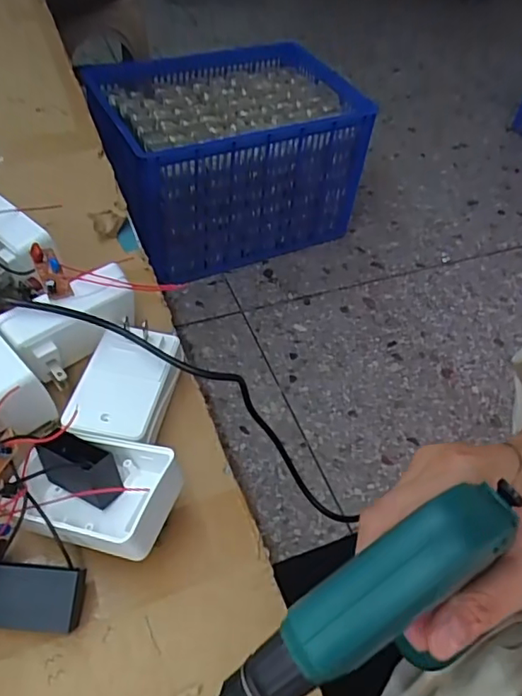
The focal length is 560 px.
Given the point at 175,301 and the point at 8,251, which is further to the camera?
the point at 175,301

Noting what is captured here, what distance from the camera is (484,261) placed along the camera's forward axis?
169.1 centimetres

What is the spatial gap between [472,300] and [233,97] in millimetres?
857

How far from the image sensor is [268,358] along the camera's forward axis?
4.531 feet

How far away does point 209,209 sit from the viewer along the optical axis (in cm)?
138.4

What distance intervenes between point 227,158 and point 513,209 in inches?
42.87

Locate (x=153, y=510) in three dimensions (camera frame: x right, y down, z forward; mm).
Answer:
(-55, 83, 286)

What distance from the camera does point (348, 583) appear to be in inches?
7.62

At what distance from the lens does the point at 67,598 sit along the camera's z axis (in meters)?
0.273

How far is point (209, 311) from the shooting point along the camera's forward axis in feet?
4.780

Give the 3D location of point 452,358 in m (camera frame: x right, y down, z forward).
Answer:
(0.492, 0.028, 1.440)

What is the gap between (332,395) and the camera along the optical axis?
133.6cm

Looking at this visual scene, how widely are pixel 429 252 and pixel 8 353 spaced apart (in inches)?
60.44

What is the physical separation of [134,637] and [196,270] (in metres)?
1.287

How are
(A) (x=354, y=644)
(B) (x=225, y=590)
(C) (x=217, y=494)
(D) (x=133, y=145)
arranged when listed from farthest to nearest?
(D) (x=133, y=145), (C) (x=217, y=494), (B) (x=225, y=590), (A) (x=354, y=644)

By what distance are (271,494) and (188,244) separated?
2.218 feet

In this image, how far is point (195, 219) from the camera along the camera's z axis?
54.90 inches

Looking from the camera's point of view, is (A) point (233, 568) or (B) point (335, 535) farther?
(B) point (335, 535)

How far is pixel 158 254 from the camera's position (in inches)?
56.37

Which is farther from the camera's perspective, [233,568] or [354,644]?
[233,568]

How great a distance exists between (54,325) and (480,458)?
10.03 inches

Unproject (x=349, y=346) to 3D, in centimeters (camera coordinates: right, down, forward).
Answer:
(22.6, -0.4, 142.3)

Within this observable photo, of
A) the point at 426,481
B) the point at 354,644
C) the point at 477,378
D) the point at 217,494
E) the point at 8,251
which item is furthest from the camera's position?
the point at 477,378
